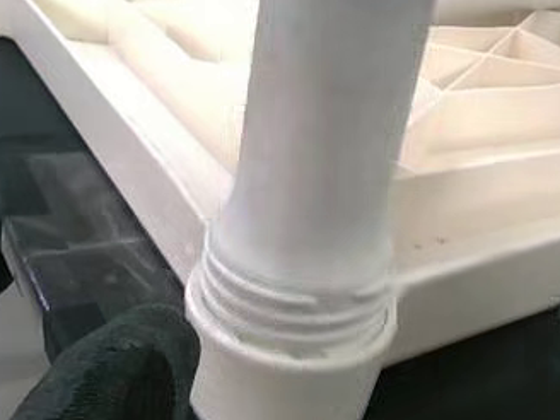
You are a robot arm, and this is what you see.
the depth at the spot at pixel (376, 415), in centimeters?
19.8 centimeters
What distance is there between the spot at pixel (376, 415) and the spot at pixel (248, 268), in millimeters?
69 millimeters
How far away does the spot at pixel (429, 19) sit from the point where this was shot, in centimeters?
13.6 centimeters
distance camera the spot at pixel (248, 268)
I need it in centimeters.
16.2 centimeters
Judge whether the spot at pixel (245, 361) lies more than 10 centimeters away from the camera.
yes
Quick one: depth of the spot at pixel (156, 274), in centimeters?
23.6 centimeters
